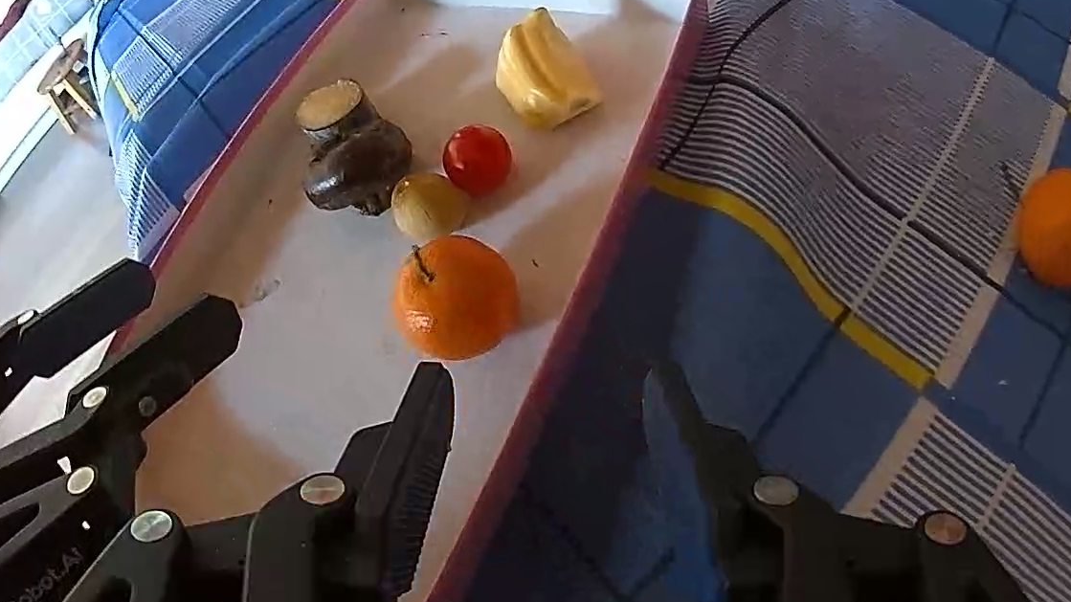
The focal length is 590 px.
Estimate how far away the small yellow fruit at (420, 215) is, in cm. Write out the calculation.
Actual span ≈ 2.5 cm
Edges: (406, 234), (448, 180)
Span in the image = √((448 − 406)² + (234 − 180)²) = 68 px
Distance from the camera = focal length × actual span ÷ span in the image = 590 × 2.5 ÷ 68 = 21.7 cm
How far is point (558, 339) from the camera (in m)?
0.162
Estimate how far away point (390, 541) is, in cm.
6.8
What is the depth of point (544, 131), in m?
0.239
